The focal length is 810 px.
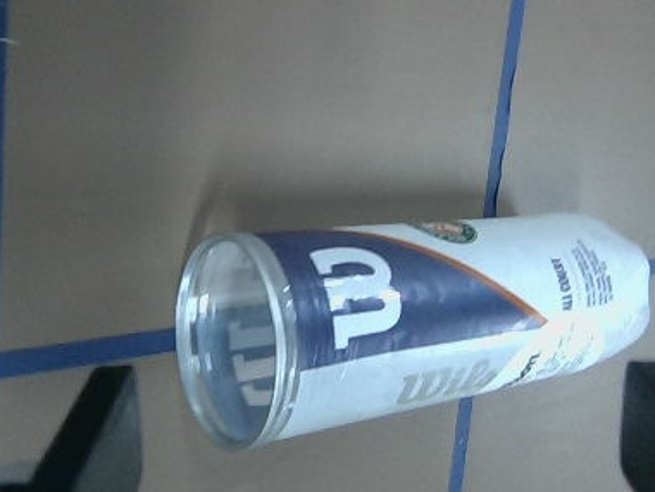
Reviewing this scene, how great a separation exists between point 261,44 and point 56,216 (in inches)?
3.98

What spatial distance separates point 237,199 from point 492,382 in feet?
0.413

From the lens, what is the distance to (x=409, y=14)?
34.6cm

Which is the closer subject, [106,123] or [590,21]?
[106,123]

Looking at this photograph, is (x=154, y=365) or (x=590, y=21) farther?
(x=590, y=21)

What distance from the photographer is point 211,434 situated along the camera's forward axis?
31.1 centimetres

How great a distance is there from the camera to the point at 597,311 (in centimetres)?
34.7

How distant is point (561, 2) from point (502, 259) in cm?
15.5

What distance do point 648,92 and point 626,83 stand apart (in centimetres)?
2.2

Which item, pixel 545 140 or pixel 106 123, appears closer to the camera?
pixel 106 123

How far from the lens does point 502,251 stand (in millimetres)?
328

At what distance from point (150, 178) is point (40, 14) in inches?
2.74

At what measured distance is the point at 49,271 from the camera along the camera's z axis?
0.933ft

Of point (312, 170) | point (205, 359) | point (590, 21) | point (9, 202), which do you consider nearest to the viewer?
point (9, 202)

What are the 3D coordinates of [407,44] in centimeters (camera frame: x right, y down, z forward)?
(3.5, -8.9, 35.0)

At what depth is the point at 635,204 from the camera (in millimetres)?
473

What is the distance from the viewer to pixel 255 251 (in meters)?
0.274

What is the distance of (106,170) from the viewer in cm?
28.7

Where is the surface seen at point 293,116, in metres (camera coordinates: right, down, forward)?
(-0.014, -0.053, 0.326)

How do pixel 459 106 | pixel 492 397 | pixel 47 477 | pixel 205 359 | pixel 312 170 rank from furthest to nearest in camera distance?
pixel 492 397, pixel 459 106, pixel 312 170, pixel 205 359, pixel 47 477

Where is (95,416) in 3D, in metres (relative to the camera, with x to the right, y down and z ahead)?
(-0.035, 0.026, 0.125)

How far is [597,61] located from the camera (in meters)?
0.424

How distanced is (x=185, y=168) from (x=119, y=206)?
29mm
